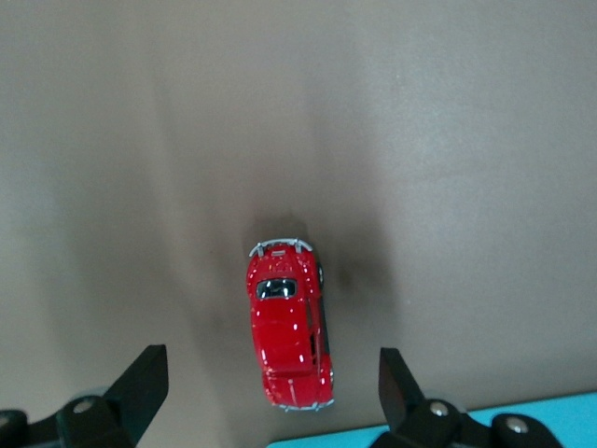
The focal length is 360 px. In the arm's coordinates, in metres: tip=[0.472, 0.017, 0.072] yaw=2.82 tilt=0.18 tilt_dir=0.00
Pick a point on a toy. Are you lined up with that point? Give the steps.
Toy: at (284, 274)
Spot straight below the gripper: (293, 318)
Offset right in the picture ≈ -0.007 m
Offset up in the picture ≈ 0.023 m
Picture right, in the arm's axes = (cos(yaw), sin(yaw)) = (cos(2.82), sin(2.82)) = (-0.949, 0.316)
Picture up, in the arm's axes = (-sin(yaw), cos(yaw)) = (-0.316, -0.949)
Move = offset right × picture right + offset up × picture up = -0.007 × (-0.949, 0.316) + 0.023 × (-0.316, -0.949) = (-0.001, -0.024) m
Goal = tip + move = (0.472, 0.017) + (-0.001, -0.024) = (0.471, -0.007) m
Distance to move = √((-0.001)² + (-0.024)²) = 0.024 m
Lined up (within 0.02 m)? 0.024 ≥ 0.02, so no
